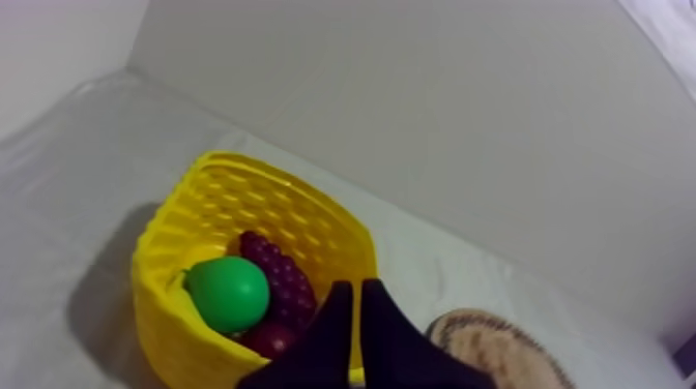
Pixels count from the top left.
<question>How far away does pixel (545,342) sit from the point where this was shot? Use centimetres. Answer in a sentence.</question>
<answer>The z-distance from the camera to pixel (545,342) is 61.7 centimetres.</answer>
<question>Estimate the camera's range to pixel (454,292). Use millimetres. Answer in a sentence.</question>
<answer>Pixel (454,292) is at a depth of 611 millimetres.</answer>
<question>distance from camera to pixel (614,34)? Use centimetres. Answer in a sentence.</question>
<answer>The camera is separated from pixel (614,34) by 57.7 centimetres.</answer>
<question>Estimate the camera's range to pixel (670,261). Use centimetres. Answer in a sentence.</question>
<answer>The distance between the lens and pixel (670,261) is 85.0 centimetres.</answer>
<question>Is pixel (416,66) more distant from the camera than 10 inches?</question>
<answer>Yes.</answer>
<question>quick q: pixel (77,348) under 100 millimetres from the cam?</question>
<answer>No.</answer>
